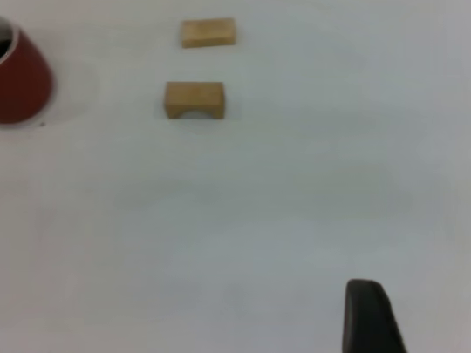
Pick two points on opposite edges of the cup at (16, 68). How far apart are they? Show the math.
Real span ≈ 10.7 cm
Opposite edges: (16, 24), (16, 123)
Apparent span = 123 − 24 = 99 px
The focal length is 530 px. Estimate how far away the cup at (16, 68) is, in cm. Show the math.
Depth = focal length × real span / apparent span = 530 × 10.7 / 99 = 57.3 cm
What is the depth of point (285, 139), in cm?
56.6
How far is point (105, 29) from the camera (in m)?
0.651
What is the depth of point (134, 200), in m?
0.540
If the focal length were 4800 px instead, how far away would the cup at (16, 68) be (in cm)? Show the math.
Depth = focal length × real span / apparent span = 4800 × 10.7 / 99 = 518.8 cm
